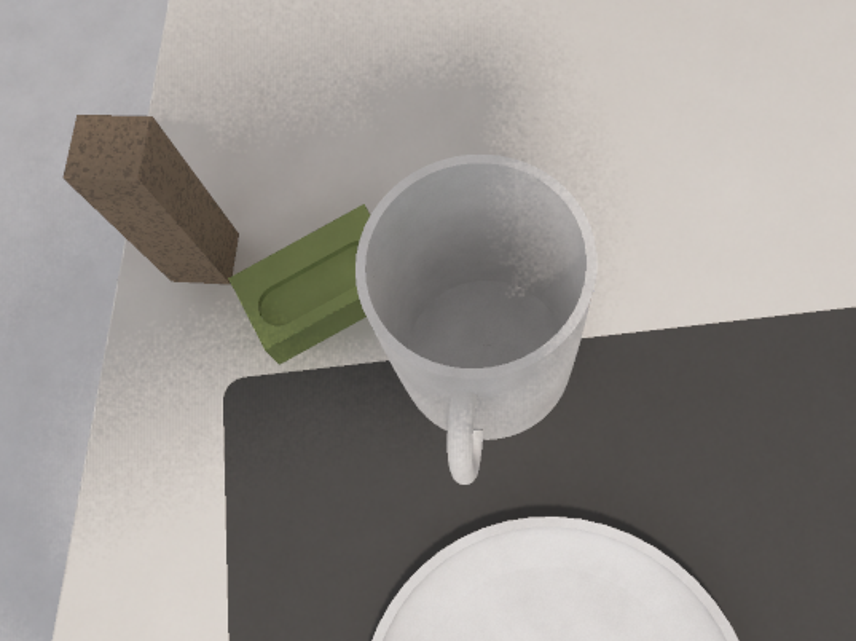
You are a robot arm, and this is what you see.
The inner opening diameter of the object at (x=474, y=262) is 3.3 inches.
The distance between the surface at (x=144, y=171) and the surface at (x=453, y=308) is 6.6 inches.
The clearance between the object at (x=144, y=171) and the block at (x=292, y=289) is 0.4 inches.
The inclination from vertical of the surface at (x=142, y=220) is 0°.
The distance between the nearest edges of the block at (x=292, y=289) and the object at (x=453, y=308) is 0.4 inches.
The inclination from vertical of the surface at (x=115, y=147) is 90°.
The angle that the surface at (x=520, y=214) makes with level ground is 90°.
